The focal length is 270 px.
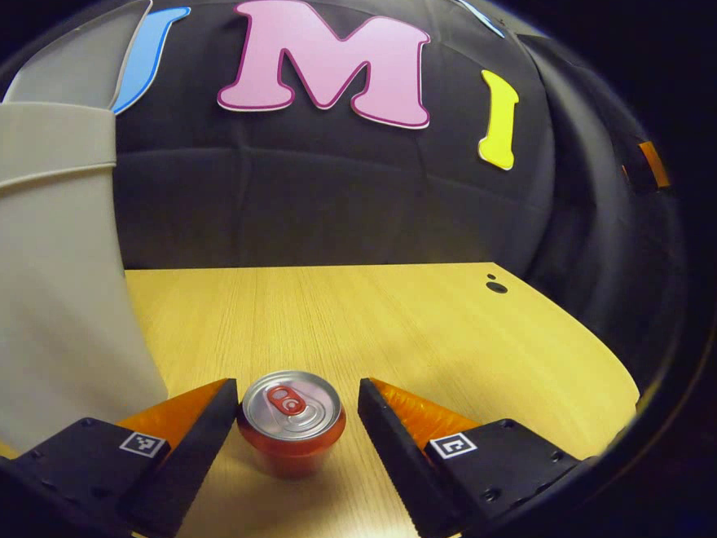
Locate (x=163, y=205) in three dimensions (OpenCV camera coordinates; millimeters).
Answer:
(-326, -132, 342)

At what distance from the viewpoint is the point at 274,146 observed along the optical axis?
361 mm

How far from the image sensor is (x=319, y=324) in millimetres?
380

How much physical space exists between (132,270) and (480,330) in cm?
70.0

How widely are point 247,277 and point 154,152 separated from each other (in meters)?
0.31

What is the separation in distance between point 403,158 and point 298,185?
0.20 metres

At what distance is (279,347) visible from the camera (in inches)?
12.55

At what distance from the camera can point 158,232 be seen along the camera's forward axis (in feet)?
1.21

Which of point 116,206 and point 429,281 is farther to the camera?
point 429,281

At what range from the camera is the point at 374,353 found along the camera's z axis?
1.122 feet

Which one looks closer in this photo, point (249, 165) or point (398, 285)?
point (249, 165)

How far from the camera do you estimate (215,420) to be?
0.09m

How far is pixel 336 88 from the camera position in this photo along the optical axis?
12.91 inches

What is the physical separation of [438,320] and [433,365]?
0.12 metres

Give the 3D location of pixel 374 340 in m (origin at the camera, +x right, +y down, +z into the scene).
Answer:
(0.026, 0.117, 0.369)

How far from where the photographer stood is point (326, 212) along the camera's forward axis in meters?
0.46

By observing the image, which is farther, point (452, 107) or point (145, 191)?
point (452, 107)
